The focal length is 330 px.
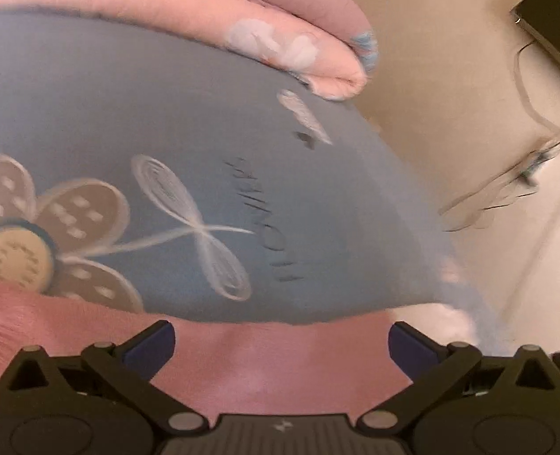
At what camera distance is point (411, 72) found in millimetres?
1193

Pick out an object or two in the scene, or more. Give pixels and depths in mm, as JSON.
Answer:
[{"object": "pink-and-cream sweater", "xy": [268, 359], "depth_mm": 209}, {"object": "blue flowered bedsheet", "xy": [153, 133], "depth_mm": 289}]

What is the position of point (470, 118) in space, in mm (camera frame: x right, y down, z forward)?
(717, -420, 1052)

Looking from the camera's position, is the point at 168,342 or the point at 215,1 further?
the point at 215,1

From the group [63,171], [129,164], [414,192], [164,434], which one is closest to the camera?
[164,434]

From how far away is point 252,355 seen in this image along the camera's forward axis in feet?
0.67

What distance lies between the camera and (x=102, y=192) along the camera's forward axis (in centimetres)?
22.1

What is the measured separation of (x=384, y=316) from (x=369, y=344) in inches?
1.85

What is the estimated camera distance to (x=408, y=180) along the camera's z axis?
26.92 inches

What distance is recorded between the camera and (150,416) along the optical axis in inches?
2.36

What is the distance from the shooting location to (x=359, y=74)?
26.58 inches

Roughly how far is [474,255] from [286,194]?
1.04 meters

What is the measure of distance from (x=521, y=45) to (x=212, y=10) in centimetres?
115.0

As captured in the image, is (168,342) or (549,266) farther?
(549,266)

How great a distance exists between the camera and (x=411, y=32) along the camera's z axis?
1.16 metres

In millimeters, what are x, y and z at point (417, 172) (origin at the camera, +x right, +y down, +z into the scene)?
(549, -226, 1234)

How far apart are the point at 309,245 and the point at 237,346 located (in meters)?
0.15

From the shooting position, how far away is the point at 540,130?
2.854 ft
